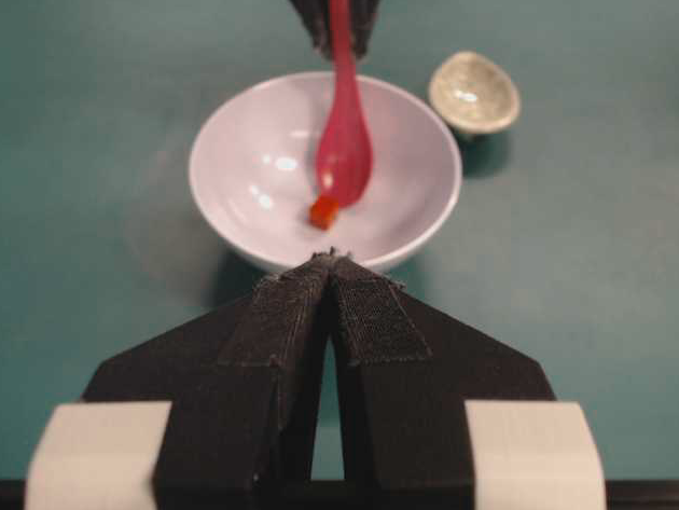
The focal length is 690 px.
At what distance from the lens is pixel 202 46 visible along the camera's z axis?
33.3cm

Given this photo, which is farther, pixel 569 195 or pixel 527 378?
pixel 569 195

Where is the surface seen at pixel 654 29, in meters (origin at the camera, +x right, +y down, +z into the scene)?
(0.163, -0.116, 0.354)

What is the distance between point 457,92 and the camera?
30.4 cm

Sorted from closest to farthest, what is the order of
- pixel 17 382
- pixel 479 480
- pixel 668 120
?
1. pixel 479 480
2. pixel 17 382
3. pixel 668 120

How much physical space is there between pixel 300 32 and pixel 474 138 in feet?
0.355

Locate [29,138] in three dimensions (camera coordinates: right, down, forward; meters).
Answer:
(-0.134, -0.050, 0.293)

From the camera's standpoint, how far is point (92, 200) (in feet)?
0.896

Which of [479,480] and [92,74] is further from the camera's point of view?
[92,74]

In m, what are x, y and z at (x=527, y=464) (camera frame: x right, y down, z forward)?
(0.019, 0.021, 0.069)

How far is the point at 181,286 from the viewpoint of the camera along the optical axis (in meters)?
0.250

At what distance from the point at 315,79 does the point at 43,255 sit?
123 millimetres

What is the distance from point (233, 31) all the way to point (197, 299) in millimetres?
159

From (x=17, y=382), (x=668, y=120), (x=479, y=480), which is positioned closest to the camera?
(x=479, y=480)

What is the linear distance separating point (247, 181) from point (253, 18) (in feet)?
0.430

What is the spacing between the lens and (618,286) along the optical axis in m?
0.256

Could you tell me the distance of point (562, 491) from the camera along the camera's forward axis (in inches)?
2.64

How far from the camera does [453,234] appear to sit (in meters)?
0.269

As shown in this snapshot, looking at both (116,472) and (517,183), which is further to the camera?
(517,183)

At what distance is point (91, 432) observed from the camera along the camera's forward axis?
0.073 meters

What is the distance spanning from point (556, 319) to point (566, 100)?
12.1 cm

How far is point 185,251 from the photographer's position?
0.850 ft

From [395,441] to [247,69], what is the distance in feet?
0.915
